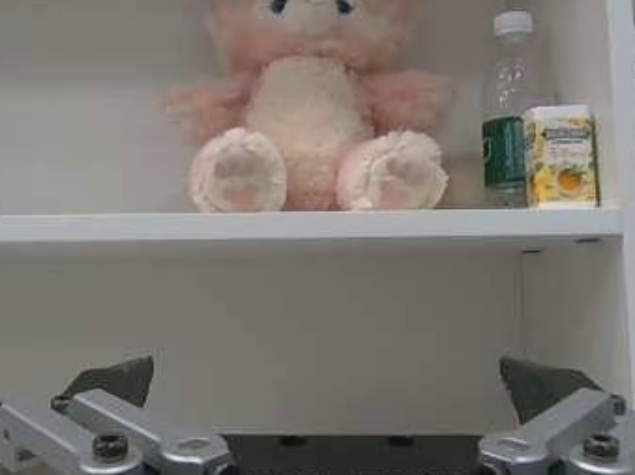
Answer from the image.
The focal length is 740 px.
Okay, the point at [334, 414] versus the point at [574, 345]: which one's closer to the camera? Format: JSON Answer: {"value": "point at [574, 345]"}
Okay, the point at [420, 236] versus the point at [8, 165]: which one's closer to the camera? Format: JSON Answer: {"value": "point at [420, 236]"}
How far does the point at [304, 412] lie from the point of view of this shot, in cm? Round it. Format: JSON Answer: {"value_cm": 72}
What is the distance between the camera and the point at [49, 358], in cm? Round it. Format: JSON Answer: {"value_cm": 72}
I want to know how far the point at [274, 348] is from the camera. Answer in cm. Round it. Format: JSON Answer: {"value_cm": 72}
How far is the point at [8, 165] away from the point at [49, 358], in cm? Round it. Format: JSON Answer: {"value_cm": 20}
